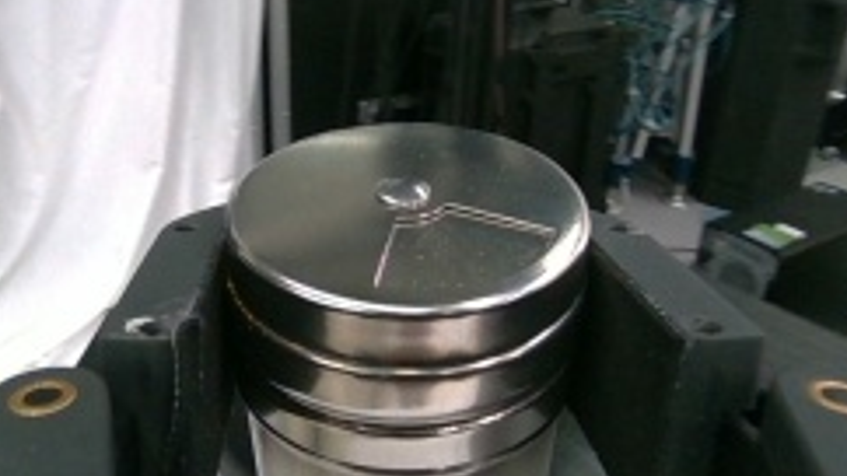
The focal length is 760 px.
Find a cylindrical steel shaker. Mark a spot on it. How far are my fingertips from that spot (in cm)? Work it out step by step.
Where the fingertips would meet: at (385, 266), depth ≈ 11.2 cm
Cylindrical steel shaker: at (404, 225), depth ≈ 8.3 cm
Forward = object depth - fingertip depth = 8.3 - 11.2 = -2.9 cm
Right of the fingertips ≈ 0.0 cm
Down from the fingertips ≈ -0.6 cm
Straight-line distance = √(forward² + right² + down²) = √((-2.9)² + 0.0² + (-0.6)²) = 3.0 cm
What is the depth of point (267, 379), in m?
0.081
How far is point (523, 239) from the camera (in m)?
0.080
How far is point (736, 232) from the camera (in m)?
1.475
